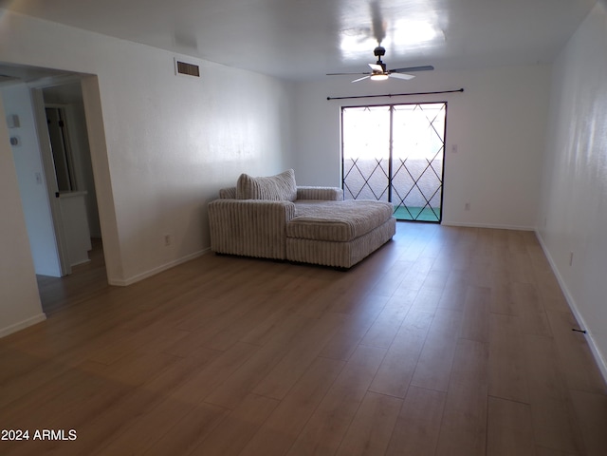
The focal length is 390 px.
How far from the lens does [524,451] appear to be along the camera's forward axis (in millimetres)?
1642

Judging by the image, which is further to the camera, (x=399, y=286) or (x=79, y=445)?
(x=399, y=286)

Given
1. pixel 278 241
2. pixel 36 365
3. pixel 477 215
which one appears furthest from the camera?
pixel 477 215

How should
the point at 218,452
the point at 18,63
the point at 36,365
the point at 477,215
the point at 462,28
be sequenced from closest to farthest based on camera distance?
the point at 218,452 < the point at 36,365 < the point at 18,63 < the point at 462,28 < the point at 477,215

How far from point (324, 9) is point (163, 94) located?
2046 millimetres

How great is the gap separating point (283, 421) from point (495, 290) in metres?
2.41

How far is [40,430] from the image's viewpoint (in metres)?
1.85

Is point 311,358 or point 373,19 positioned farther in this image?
point 373,19

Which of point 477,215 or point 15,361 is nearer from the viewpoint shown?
point 15,361

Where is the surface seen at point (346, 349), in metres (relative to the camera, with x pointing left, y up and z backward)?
(-0.28, -0.78, -2.52)

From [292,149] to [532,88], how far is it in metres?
3.71

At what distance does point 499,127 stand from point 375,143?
191 cm

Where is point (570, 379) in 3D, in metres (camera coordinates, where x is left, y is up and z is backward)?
(-1.46, -0.83, -2.14)

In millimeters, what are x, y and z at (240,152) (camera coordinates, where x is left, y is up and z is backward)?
(875, 1045, -5438)

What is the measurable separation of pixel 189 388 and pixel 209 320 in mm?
864

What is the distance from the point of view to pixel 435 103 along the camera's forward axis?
6016 millimetres

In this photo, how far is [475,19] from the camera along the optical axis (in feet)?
10.7

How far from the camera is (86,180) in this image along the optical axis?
19.5ft

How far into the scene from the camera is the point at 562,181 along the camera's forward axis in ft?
12.5

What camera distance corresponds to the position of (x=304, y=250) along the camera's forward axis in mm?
4219

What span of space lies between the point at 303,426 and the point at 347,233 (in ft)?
7.65

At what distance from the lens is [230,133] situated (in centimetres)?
520

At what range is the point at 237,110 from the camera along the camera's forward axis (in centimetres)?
530
